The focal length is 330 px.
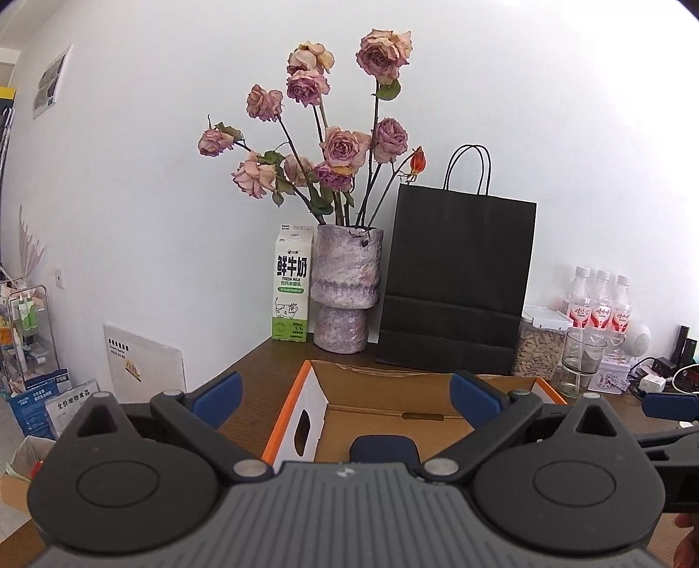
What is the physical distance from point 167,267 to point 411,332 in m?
0.689

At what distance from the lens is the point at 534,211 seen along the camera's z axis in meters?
0.479

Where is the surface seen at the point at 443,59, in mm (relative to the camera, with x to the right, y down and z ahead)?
(211, -508, 556)

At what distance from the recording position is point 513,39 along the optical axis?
1.638 ft

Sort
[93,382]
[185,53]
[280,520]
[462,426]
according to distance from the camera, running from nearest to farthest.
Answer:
[280,520] → [462,426] → [185,53] → [93,382]

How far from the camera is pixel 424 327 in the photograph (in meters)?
0.571

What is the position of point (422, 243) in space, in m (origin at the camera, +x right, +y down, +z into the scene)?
(0.132, -0.085, 0.553)

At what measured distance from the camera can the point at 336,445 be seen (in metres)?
0.351

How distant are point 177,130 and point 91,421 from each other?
0.925 meters

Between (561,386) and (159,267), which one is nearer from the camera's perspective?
(561,386)

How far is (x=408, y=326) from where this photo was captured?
577 millimetres

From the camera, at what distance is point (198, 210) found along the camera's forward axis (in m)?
0.768

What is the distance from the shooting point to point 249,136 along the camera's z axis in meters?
0.696

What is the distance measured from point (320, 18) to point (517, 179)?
612 millimetres

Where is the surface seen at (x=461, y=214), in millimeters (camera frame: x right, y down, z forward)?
(199, -136, 533)

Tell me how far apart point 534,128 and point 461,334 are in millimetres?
461

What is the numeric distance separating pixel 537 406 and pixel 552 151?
0.681 m

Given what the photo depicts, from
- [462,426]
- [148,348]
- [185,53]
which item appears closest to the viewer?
[462,426]

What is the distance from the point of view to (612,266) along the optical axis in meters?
0.547

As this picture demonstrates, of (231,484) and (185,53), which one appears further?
(185,53)

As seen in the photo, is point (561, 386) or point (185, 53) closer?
point (561, 386)

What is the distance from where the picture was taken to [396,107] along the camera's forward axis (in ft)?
1.986

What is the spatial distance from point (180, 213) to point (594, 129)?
3.440 ft
